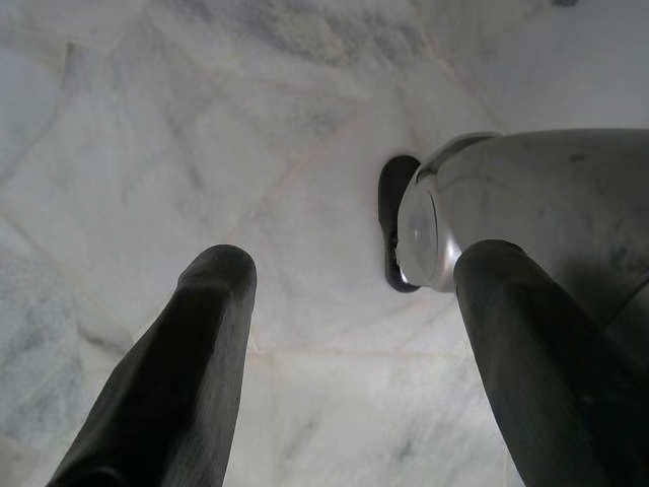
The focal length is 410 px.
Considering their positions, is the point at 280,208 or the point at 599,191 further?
the point at 280,208

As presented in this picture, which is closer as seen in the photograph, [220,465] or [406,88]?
[220,465]

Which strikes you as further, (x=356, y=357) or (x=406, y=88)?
(x=356, y=357)

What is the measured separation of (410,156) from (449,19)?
0.189 meters

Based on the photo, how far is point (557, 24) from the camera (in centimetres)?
54.9

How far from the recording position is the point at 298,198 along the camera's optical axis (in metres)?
0.594

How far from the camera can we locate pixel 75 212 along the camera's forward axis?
0.616 metres

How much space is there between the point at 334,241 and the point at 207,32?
1.118 feet

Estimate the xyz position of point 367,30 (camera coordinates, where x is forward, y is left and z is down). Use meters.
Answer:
(0.562, -0.054, -0.288)

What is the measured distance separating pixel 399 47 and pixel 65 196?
0.527 m

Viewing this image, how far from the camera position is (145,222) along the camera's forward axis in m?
0.613

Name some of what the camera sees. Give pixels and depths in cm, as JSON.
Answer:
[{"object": "floor", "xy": [204, 121], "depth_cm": 58.5}]

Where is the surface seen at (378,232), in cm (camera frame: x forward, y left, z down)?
(59.6, -7.3, -1.4)

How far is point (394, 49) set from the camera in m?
0.560

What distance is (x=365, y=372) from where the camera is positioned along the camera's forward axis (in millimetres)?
628

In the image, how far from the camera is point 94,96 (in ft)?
1.929

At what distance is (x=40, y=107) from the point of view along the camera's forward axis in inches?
23.39

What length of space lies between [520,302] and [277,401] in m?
0.624
